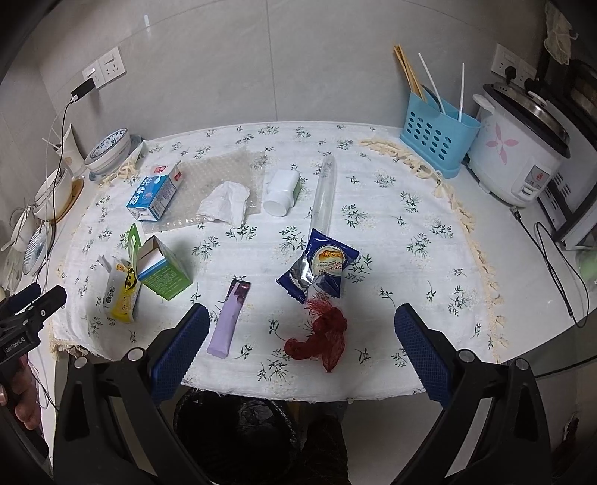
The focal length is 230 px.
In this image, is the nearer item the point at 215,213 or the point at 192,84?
the point at 215,213

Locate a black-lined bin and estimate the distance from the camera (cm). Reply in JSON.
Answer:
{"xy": [231, 433], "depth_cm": 47.7}

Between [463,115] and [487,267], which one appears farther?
[463,115]

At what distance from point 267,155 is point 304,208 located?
0.16 meters

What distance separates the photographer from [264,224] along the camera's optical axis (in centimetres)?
34.1

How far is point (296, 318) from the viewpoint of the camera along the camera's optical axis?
26.6 cm

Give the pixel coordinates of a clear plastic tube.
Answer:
(325, 194)

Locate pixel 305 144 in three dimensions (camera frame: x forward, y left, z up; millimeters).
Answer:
(451, -2, 208)

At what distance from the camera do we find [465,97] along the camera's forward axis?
0.37 metres

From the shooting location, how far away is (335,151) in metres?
0.43

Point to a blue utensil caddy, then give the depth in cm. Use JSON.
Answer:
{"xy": [437, 138], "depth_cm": 36.4}

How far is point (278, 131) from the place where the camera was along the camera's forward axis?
0.48 metres

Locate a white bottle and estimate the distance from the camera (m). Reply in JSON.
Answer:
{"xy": [282, 192], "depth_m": 0.324}

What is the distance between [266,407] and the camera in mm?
546

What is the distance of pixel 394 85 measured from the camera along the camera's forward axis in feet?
1.32

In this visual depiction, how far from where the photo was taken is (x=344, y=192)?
37.2 centimetres

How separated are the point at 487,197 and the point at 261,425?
0.84 m

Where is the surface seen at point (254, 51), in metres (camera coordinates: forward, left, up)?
(0.351, 0.104, 0.404)

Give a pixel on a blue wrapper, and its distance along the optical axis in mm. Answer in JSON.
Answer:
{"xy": [321, 265], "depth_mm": 277}

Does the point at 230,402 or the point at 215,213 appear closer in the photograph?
the point at 215,213

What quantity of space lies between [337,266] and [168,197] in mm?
321

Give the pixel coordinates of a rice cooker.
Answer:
(519, 149)

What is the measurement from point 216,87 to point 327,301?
51.3 cm
